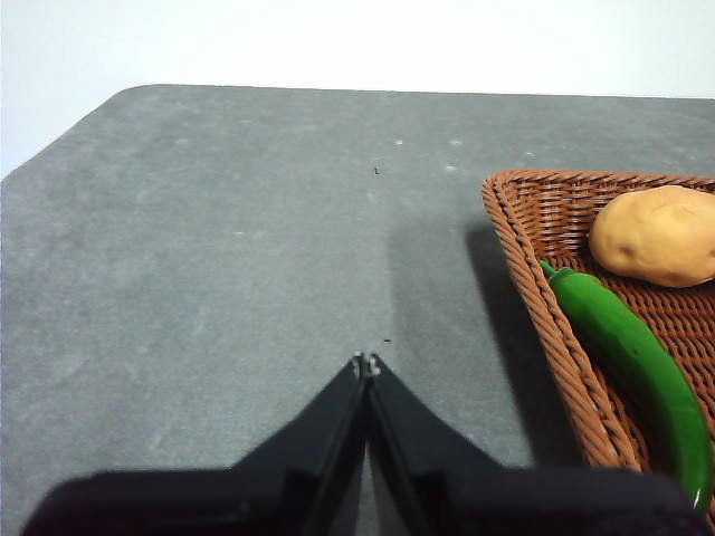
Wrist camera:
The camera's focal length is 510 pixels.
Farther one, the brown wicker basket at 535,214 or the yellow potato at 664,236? the brown wicker basket
